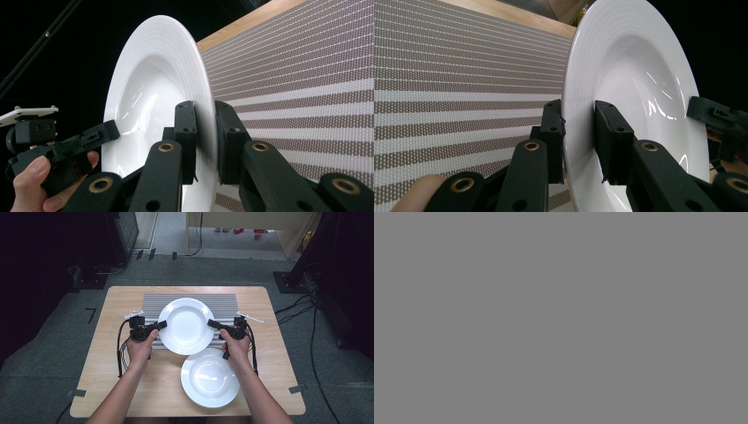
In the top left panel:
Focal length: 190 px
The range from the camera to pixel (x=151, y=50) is 0.172 meters.
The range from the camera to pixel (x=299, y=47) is 0.231 meters.
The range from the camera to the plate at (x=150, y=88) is 0.203 meters.
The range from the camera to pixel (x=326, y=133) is 0.161 meters.
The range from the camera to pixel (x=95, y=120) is 1.199 meters.
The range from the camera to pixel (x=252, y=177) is 0.062 meters.
